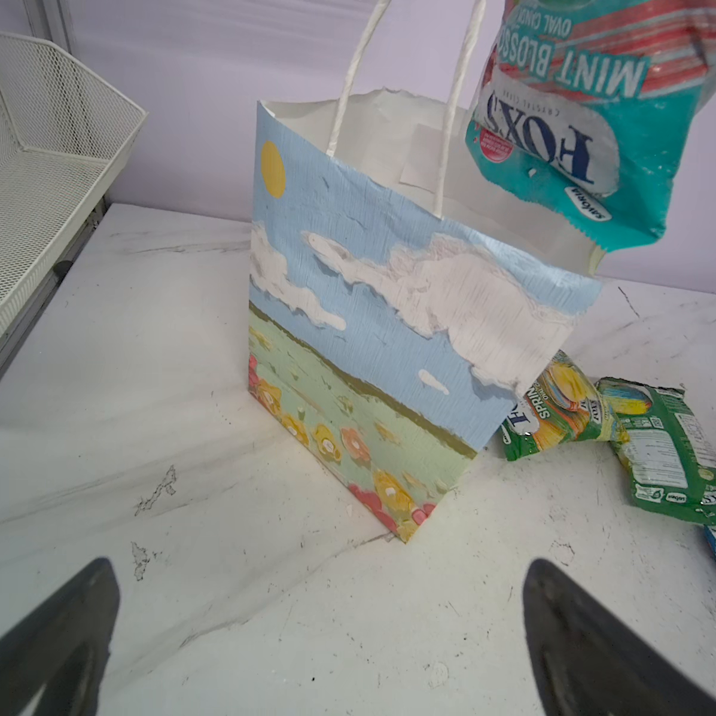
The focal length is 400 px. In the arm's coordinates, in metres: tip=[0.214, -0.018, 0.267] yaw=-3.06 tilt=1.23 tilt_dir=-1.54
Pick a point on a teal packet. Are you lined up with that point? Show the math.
Teal packet: at (603, 73)
Where the gripper would land if it went straight down: (261, 704)
Gap right in the image ≈ 0.091 m
Gap up in the image ≈ 0.139 m
Image right, in the arm's axes = (cos(yaw), sin(yaw)) = (cos(-3.06), sin(-3.06)) = (-0.997, -0.082)
Image up, in the arm's axes = (-sin(yaw), cos(yaw)) = (0.082, -0.997)
Move = gap right × image right + gap up × image up = 0.091 × (-0.997, -0.082) + 0.139 × (0.082, -0.997) = (-0.079, -0.146) m
Goal = tip + move = (0.214, -0.018) + (-0.079, -0.146) = (0.135, -0.164) m
Distance to move = √((-0.079)² + (-0.146)²) = 0.166 m
Lined up (within 0.02 m)? 0.166 ≥ 0.02, so no
